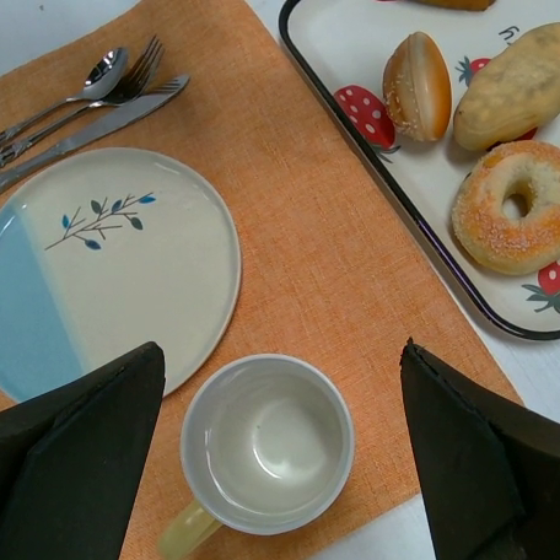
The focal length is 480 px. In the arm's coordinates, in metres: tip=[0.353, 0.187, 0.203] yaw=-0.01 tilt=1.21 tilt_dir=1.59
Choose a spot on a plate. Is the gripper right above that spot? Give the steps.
Plate: pixel (109, 257)
Spot straight below the gripper: (311, 410)
Offset right in the picture ~ -0.152 m
Offset up in the picture ~ 0.112 m
Picture right, in the arm's axes = (cos(yaw), sin(yaw)) = (cos(-0.01), sin(-0.01)) = (1.000, -0.010)
Picture up, in the arm's axes = (-sin(yaw), cos(yaw)) = (0.010, 1.000)
Move = offset right * picture right + offset up * picture up = -0.152 * (1.000, -0.010) + 0.112 * (0.010, 1.000) = (-0.151, 0.114) m
New position = tip + move = (0.353, 0.187) + (-0.151, 0.114) = (0.202, 0.301) m
Length of the move = sqrt((-0.151)**2 + 0.114**2) = 0.189 m
Lined up (within 0.02 m)? 0.189 >= 0.02, so no
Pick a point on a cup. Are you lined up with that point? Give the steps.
Cup: pixel (268, 429)
Spot straight below the gripper: (311, 410)
Offset right in the picture ~ -0.028 m
Offset up in the picture ~ -0.011 m
Picture right, in the arm's axes = (cos(yaw), sin(yaw)) = (cos(-0.01), sin(-0.01)) = (1.000, -0.010)
Picture up, in the arm's axes = (-sin(yaw), cos(yaw)) = (0.010, 1.000)
Move = offset right * picture right + offset up * picture up = -0.028 * (1.000, -0.010) + (-0.011) * (0.010, 1.000) = (-0.028, -0.011) m
New position = tip + move = (0.353, 0.187) + (-0.028, -0.011) = (0.325, 0.176) m
Length of the move = sqrt((-0.028)**2 + (-0.011)**2) = 0.030 m
Lined up (within 0.02 m)? 0.030 >= 0.02, so no
